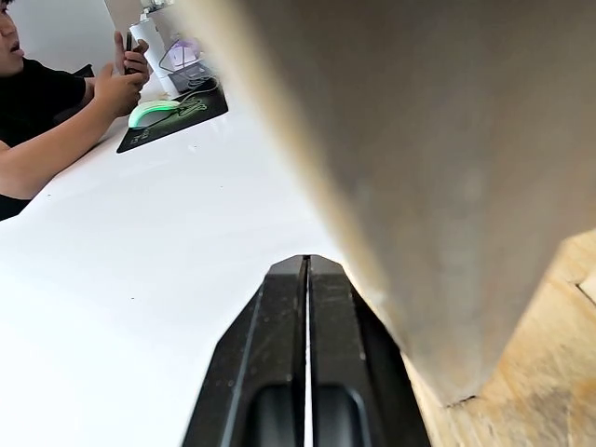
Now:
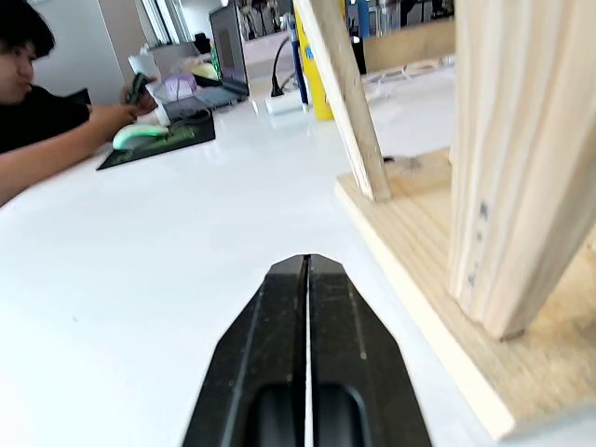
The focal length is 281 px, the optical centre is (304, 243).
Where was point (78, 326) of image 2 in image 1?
[132, 304]
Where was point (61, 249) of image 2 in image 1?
[101, 233]
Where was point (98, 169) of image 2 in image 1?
[118, 151]
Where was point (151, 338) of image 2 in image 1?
[199, 312]
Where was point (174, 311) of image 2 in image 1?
[216, 287]
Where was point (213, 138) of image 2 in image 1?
[226, 110]
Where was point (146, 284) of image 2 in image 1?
[186, 263]
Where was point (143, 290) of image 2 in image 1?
[184, 269]
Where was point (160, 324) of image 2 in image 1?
[205, 299]
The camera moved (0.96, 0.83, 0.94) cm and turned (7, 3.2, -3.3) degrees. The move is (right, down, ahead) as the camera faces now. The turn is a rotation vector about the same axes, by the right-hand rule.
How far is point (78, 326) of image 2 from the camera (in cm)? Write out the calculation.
In image 1: (132, 304)
Lens distortion: small
With the camera's turn undone = (132, 304) rotated by (-7, -3.2, 3.3) degrees = (99, 333)
Parallax in x = 99 - 78 = 21 px
Pixels from centre = 99 - 304 = -205 px
Depth = (focal length * move right - pixels from centre * move ahead) / parallax = (281 * 0.96 - (-205) * 0.94) / 21 = (269.76 - (-192.7)) / 21 = 462.46 / 21 = 22.0 cm
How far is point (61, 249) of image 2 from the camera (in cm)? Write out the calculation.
In image 1: (101, 233)
Lens distortion: small
With the camera's turn undone = (101, 233) rotated by (-7, -3.2, 3.3) degrees = (76, 255)
Parallax in x = 76 - 61 = 15 px
Pixels from centre = 76 - 304 = -228 px
Depth = (focal length * move right - pixels from centre * move ahead) / parallax = (281 * 0.96 - (-228) * 0.94) / 15 = (269.76 - (-214.32)) / 15 = 484.08 / 15 = 32.3 cm
